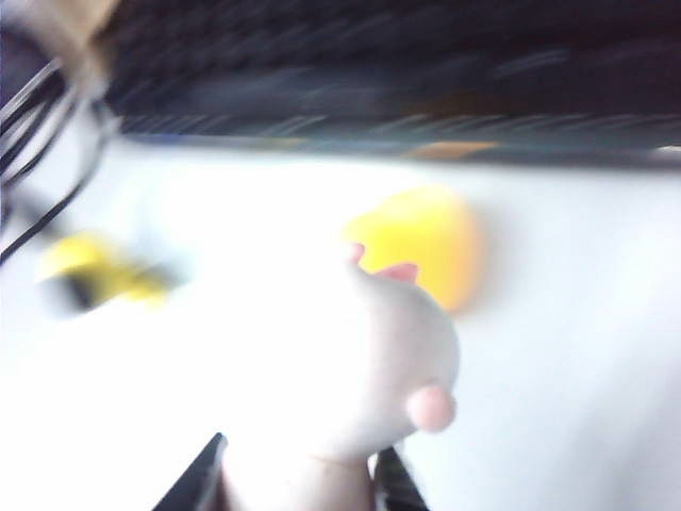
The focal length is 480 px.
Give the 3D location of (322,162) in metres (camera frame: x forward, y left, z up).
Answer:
(0.218, 0.011, 0.041)

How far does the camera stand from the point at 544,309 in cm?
15.5

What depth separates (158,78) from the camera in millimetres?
248

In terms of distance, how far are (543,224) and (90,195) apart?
264 millimetres

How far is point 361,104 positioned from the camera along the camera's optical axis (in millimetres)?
170

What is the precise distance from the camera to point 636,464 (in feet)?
0.431

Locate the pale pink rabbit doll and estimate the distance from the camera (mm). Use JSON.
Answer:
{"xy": [367, 363], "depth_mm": 76}

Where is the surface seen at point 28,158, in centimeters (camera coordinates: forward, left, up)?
(35.2, 23.0, 6.9)

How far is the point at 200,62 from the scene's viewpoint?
22.7 centimetres

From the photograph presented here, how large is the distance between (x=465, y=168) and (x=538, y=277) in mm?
50

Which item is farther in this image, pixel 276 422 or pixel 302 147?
pixel 302 147

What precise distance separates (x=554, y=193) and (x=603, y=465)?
0.085 meters

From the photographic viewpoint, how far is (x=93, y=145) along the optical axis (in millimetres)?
318

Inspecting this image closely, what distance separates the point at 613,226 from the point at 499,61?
63 mm

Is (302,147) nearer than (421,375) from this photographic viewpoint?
No

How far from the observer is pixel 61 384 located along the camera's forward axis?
25.6cm

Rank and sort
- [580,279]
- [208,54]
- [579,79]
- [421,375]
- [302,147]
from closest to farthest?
[421,375], [579,79], [580,279], [302,147], [208,54]

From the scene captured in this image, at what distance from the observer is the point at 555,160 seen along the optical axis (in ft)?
0.552
